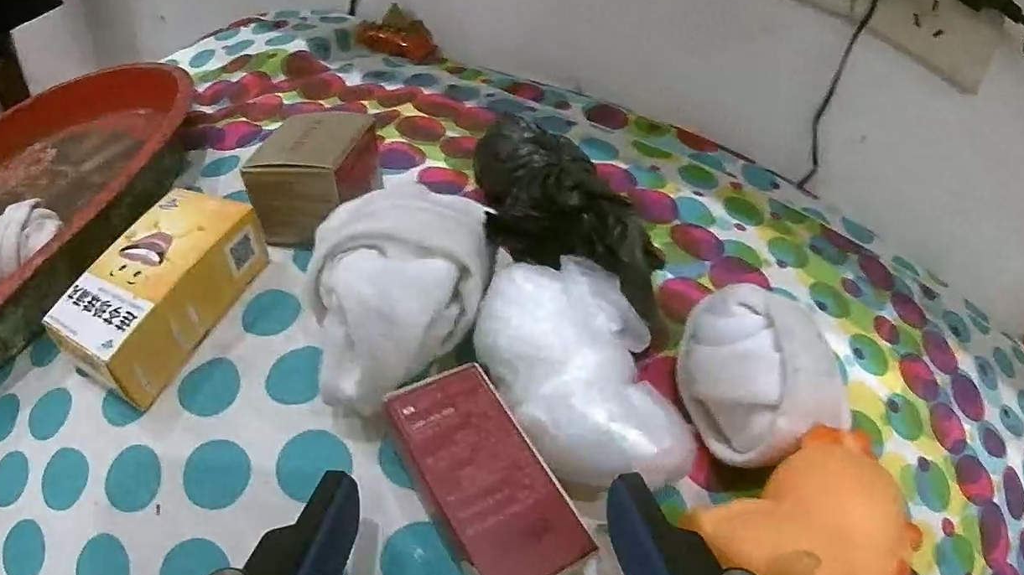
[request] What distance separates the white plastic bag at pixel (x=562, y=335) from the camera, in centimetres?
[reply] 13.6 cm
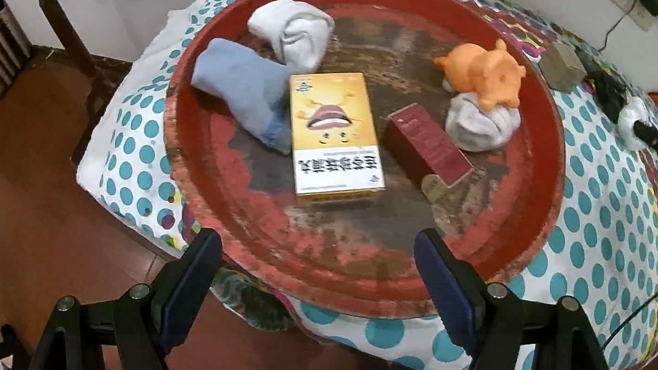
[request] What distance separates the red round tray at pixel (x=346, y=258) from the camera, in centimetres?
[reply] 17.0 cm
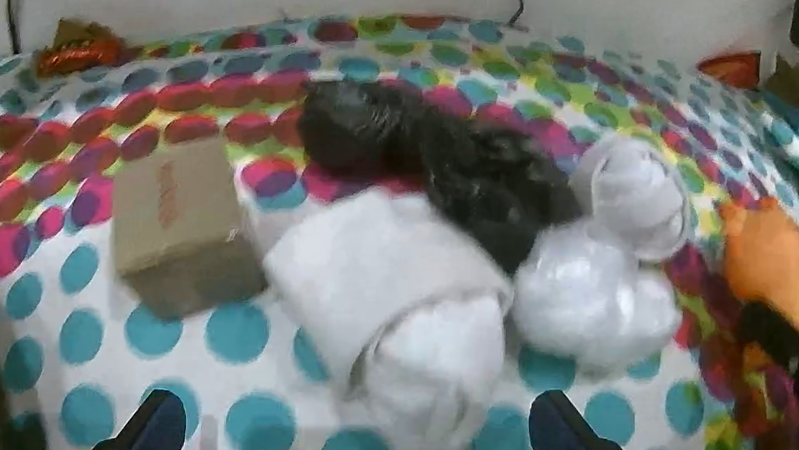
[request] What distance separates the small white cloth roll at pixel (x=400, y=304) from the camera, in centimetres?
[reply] 10.9 cm
